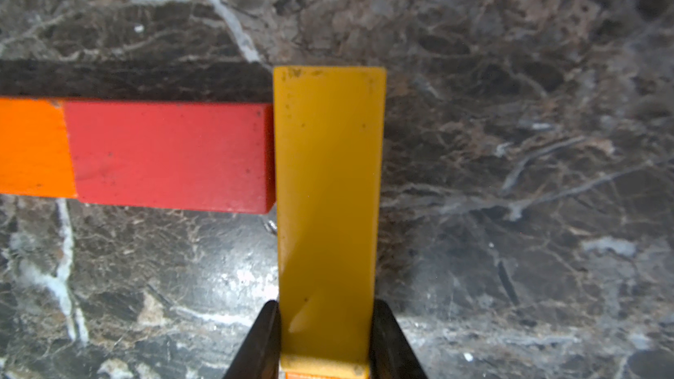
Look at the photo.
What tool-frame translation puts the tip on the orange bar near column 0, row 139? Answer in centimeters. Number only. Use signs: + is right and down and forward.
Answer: [-10.0, -5.4, +1.4]
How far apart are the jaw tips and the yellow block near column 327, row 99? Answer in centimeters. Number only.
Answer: 6.8
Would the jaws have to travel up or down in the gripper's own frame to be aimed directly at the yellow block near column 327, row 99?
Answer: up
